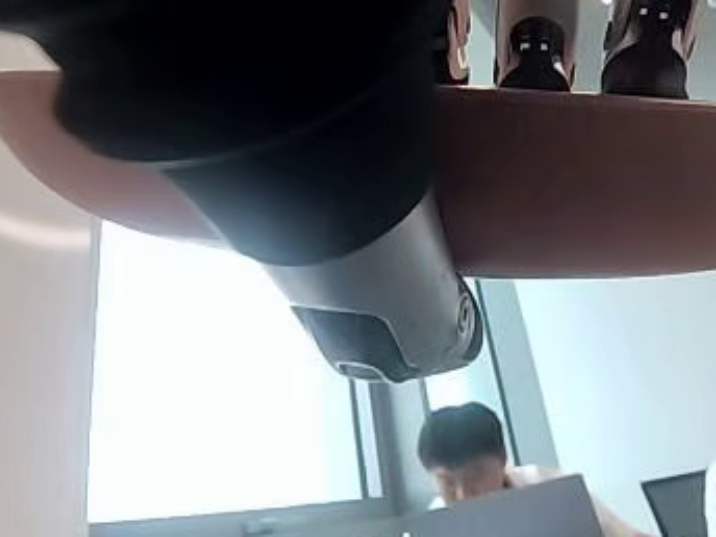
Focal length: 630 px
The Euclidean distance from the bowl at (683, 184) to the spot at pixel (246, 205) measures 2.8in.
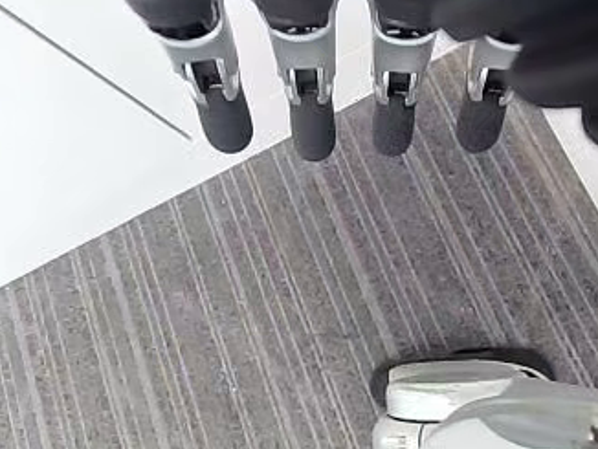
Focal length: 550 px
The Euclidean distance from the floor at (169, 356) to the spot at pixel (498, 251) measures 16.3in.
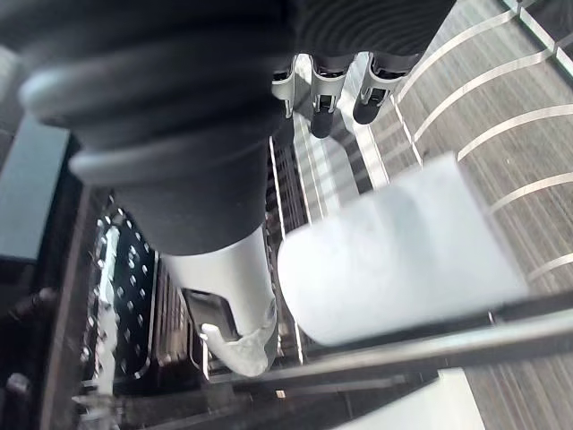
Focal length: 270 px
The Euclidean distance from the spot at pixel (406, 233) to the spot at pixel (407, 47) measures 3.6in.
